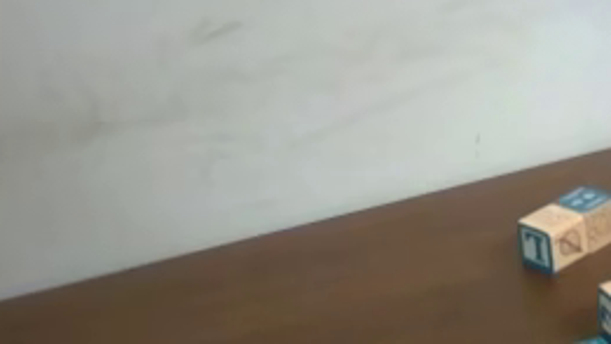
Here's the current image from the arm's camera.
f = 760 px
| farther target (pixel (506, 153), pixel (534, 253)) | pixel (506, 153) |
| measured depth of pixel (40, 94) | 61.2cm |
| pixel (396, 296) depth from viewpoint | 50.3cm |
| viewer distance to pixel (253, 12) | 59.6cm |
| pixel (40, 94) to pixel (253, 12) dist | 17.9cm |
